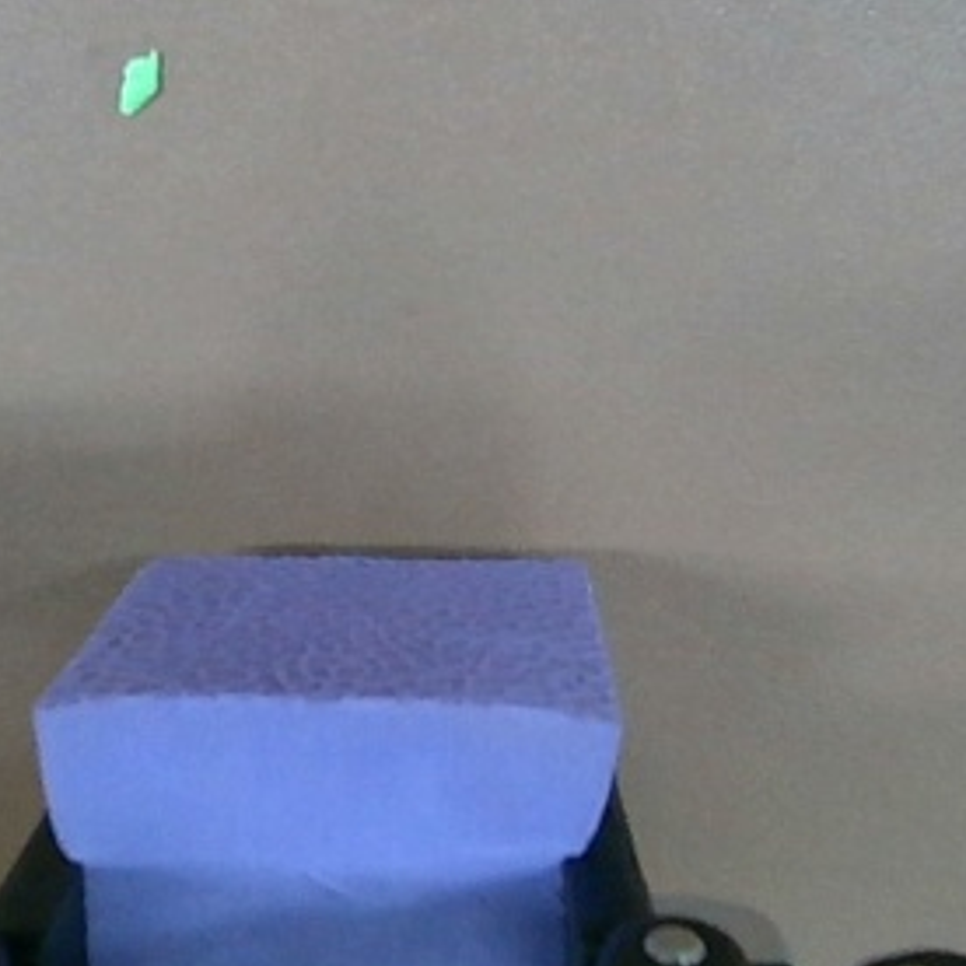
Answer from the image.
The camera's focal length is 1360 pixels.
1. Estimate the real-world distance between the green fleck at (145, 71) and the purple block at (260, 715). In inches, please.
Approximately 4.1 inches.
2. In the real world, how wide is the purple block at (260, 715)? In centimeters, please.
Approximately 5.3 centimeters.
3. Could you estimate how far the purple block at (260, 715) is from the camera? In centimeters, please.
Approximately 12.2 centimeters.
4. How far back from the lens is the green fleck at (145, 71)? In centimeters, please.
Approximately 19.2 centimeters.
